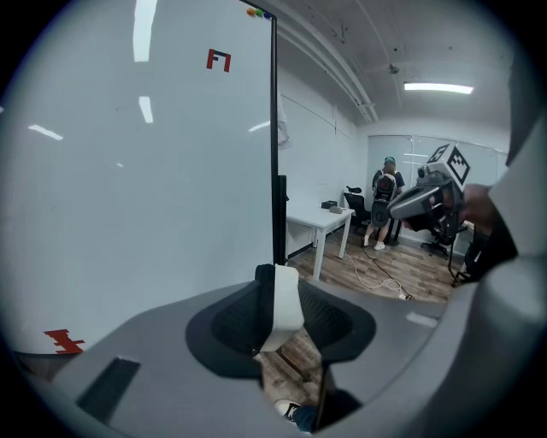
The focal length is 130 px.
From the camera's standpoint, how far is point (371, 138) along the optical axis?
2.54 m

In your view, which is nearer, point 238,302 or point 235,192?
point 238,302

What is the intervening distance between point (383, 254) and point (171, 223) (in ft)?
8.86

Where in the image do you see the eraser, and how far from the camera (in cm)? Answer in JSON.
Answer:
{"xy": [285, 305], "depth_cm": 9.5}

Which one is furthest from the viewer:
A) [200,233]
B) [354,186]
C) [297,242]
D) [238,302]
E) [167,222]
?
[354,186]

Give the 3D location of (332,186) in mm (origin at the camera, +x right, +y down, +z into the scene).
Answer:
(1095, -597, 2282)

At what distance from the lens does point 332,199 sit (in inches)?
92.70

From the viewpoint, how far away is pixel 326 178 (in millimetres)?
2085

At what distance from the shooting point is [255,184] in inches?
10.78

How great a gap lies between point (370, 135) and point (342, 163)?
1.46 m

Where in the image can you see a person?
(385, 186)

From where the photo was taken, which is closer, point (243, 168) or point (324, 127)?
point (243, 168)

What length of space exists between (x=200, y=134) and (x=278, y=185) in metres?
0.20

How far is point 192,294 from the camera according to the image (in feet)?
0.74

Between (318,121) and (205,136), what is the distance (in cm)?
218.1

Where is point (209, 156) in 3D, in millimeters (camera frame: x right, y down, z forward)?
(-113, -107, 199)

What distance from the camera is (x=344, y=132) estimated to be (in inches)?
87.79

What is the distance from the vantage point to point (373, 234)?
249.1cm

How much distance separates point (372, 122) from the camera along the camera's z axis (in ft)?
7.80
